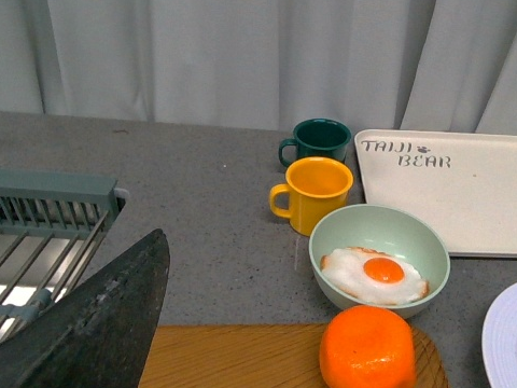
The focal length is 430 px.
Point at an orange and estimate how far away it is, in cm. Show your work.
Location: (366, 344)
Edge pixels: (320, 364), (413, 354)
Size in the image = √((413 − 320)² + (364 − 354)²) = 94 px
True size ≈ 6.8 cm
Depth = focal length × true size / size in the image = 430 × 6.8 / 94 = 31.1 cm
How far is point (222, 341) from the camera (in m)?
0.367
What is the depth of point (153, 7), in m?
0.611
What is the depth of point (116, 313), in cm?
7.6
